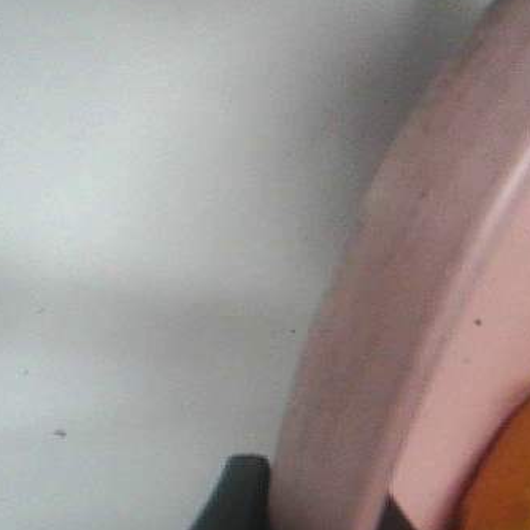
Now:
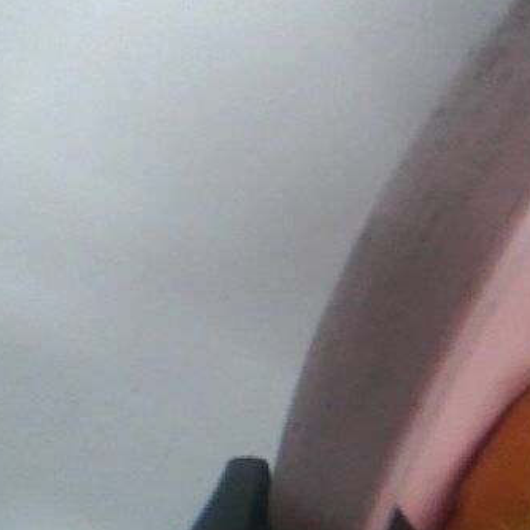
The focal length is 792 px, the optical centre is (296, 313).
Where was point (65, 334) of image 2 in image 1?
out of view
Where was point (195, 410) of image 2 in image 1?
out of view
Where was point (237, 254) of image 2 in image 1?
out of view
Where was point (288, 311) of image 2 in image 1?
out of view
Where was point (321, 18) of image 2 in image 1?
out of view
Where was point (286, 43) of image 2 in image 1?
out of view
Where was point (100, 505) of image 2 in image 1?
out of view
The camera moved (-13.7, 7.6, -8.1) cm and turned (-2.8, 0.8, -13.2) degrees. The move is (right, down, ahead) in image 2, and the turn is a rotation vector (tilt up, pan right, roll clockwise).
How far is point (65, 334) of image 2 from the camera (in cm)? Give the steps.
Match in image 1: out of view, so can't triangulate
Depth by eye ≈ 20.0 cm
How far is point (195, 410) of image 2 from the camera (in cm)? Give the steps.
Match in image 1: out of view, so can't triangulate
Depth by eye ≈ 23.1 cm
